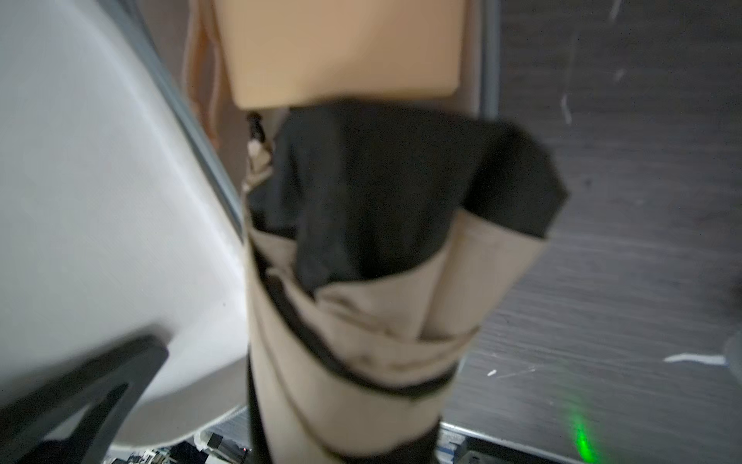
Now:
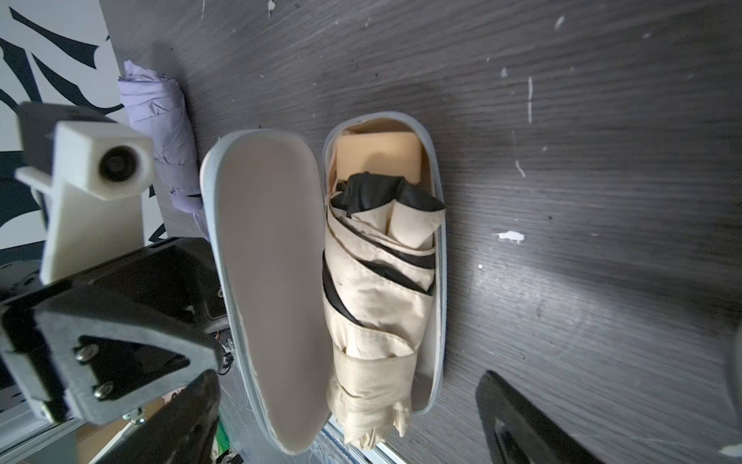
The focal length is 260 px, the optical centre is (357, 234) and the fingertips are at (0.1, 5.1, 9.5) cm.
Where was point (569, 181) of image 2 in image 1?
[636, 128]
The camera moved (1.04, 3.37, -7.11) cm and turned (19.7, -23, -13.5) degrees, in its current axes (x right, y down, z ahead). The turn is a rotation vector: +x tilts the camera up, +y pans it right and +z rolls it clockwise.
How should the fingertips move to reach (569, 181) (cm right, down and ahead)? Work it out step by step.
Match in image 1: (636, 128)
Lens distortion: small
With the camera's turn undone = (636, 128) rotated by (-19.7, 23, 13.5) degrees = (1055, 315)
Shift in x = 1055 - 569 = 486 px
Pixels from centre = 1055 - 357 = 698 px
Depth = (focal length * move right - pixels from centre * move ahead) / shift = (260 * 1.04 - 698 * (-7.11)) / 486 = (270.4 - (-4962.78)) / 486 = 5233.18 / 486 = 10.8 cm
Right of the camera = (x - centre x) * depth / focal length = (569 - 357) * 10.8 / 260 = 8.8 cm
Down from the camera = (y - centre y) * depth / focal length = (181 - 234) * 10.8 / 260 = -2.2 cm
Offset = (right, down, depth) - fingertips = (8.8, -2.2, 10.8) - (0.1, 5.1, 9.5) = (8.7, -7.3, 1.3) cm
Between the fingers? no
